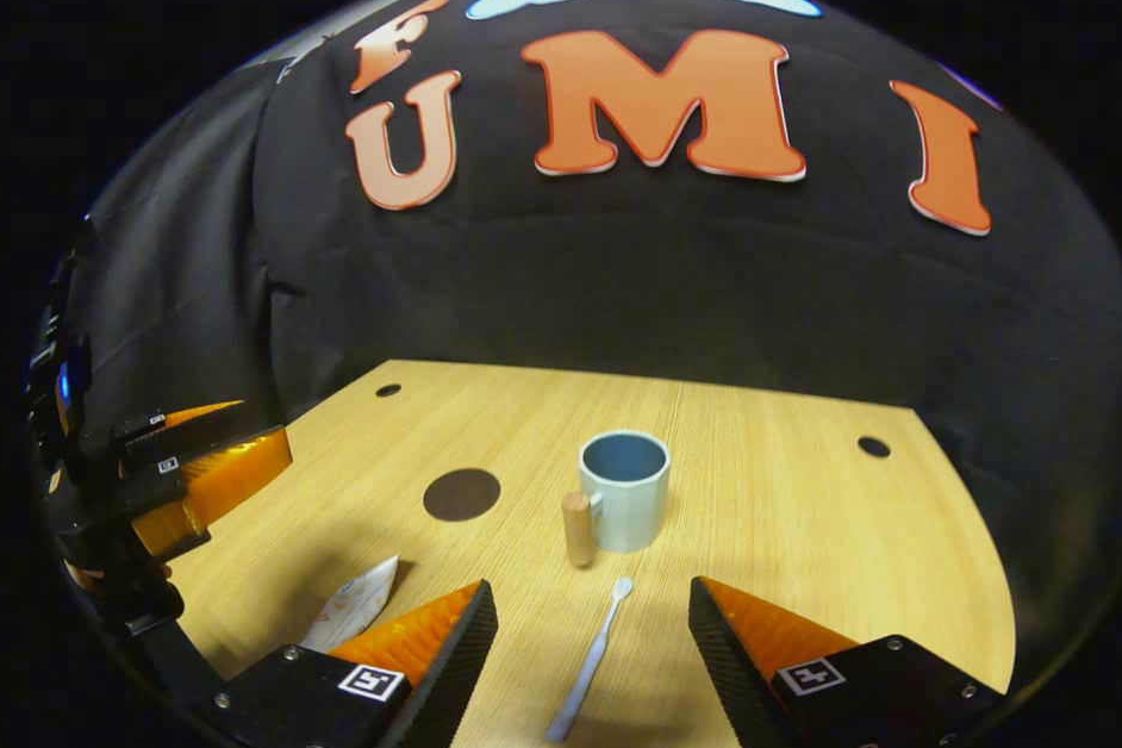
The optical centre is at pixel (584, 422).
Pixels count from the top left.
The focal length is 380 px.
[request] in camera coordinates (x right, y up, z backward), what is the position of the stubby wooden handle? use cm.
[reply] (-0.7, -6.7, -27.6)
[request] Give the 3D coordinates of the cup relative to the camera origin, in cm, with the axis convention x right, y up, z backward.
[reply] (3.5, -3.7, -35.2)
